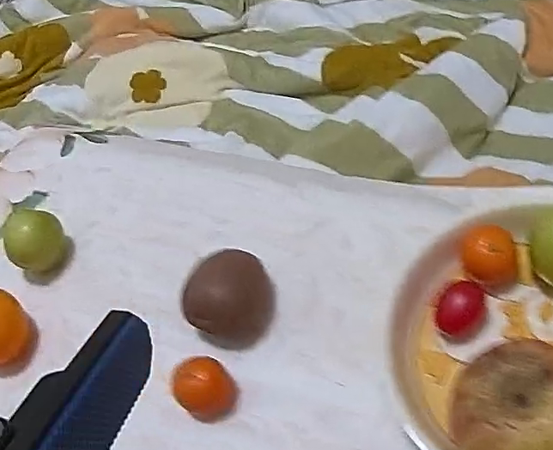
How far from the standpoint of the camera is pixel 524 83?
737 millimetres

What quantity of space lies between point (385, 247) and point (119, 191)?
242 mm

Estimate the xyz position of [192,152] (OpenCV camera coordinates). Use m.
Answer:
(-0.080, -0.067, 0.491)

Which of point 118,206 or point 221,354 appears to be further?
point 118,206

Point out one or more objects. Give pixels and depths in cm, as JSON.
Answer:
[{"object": "cream plate", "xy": [410, 314], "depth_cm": 31.1}, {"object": "small mandarin", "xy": [201, 385], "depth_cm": 29.6}, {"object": "green apple", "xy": [32, 239], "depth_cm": 38.6}, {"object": "large russet apple", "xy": [525, 409], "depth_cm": 20.8}, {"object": "brown kiwi", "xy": [227, 293], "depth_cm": 32.4}]

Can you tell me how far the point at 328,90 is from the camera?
789 millimetres

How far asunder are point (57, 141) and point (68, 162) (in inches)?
1.85

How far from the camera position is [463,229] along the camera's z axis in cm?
32.4

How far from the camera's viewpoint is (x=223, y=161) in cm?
46.6

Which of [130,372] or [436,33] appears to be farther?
[436,33]

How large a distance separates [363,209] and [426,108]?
0.990 feet

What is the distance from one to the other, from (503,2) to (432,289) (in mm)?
779

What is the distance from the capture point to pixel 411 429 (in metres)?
0.247

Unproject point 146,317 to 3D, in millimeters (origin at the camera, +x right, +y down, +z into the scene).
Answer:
(-94, 67, 369)

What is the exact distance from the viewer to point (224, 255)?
0.344 meters

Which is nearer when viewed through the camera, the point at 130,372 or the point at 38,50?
the point at 130,372

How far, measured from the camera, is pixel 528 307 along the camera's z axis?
0.994ft

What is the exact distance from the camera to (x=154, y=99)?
0.857 m
